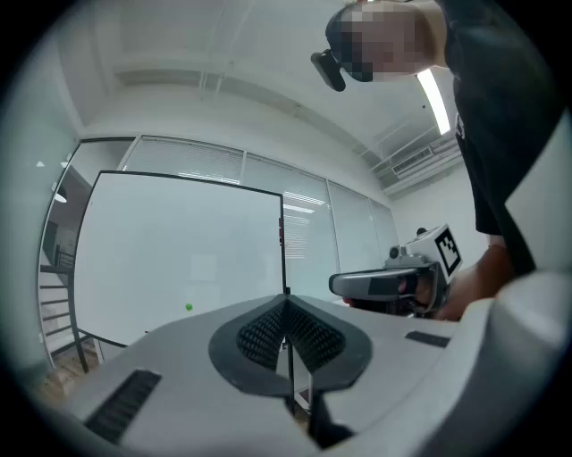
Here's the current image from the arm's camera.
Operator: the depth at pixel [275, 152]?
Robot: Approximately 1.44 m
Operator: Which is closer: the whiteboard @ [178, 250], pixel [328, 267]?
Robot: The whiteboard @ [178, 250]
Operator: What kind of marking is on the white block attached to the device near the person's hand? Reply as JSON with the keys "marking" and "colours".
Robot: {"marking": "square fiducial-style marker", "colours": ["black", "white"]}
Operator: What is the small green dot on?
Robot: The whiteboard
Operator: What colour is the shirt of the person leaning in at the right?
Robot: Black
